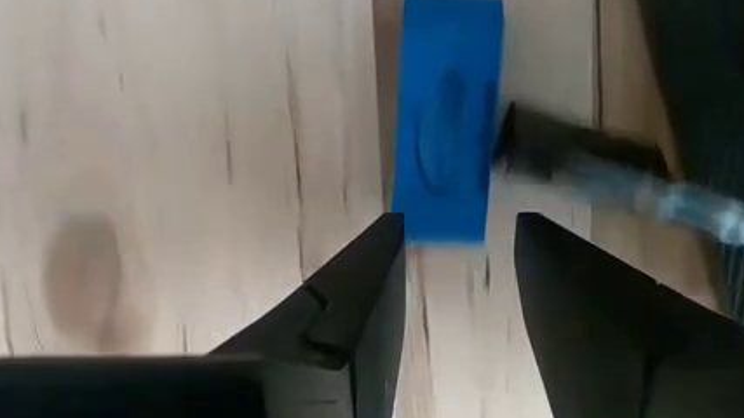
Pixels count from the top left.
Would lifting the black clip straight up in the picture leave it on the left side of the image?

no

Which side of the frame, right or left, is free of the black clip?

left

